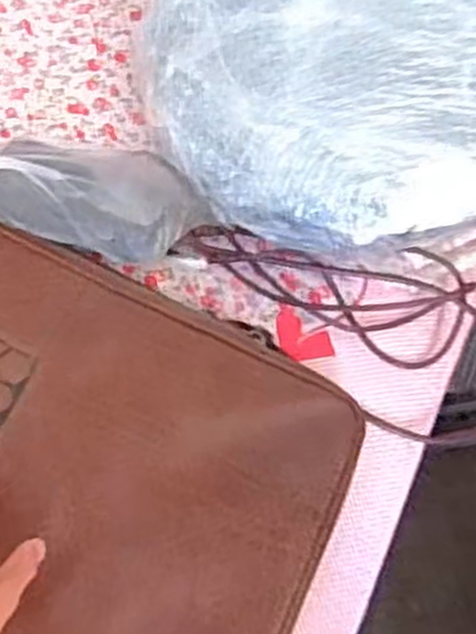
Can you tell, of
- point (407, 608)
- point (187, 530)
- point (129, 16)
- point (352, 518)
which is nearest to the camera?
point (187, 530)

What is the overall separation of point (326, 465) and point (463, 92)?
374mm

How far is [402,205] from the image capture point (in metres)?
0.784

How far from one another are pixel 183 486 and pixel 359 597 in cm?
20.6

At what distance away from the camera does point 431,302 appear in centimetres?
86.2

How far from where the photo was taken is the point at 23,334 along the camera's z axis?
0.745 metres

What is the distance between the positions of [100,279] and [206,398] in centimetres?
15.3

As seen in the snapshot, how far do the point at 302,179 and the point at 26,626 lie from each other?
0.461 meters

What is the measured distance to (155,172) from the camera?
0.838m

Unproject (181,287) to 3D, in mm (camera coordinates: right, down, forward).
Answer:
(-61, -33, 850)

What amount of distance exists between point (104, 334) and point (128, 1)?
18.07 inches

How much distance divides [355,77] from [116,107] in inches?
11.01

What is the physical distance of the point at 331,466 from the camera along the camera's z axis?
74.3 centimetres

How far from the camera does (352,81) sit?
2.557 ft

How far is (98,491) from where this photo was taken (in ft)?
2.319

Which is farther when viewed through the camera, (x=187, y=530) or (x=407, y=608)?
(x=407, y=608)

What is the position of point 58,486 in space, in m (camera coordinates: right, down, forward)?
(-0.156, 0.144, 0.704)

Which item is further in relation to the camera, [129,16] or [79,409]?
[129,16]

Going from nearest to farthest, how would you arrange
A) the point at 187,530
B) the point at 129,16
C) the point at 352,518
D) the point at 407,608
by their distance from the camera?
1. the point at 187,530
2. the point at 352,518
3. the point at 129,16
4. the point at 407,608

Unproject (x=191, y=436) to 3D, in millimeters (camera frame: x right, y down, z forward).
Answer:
(-43, 102, 727)

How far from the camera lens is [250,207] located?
81.0 cm

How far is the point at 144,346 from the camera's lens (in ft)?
2.452
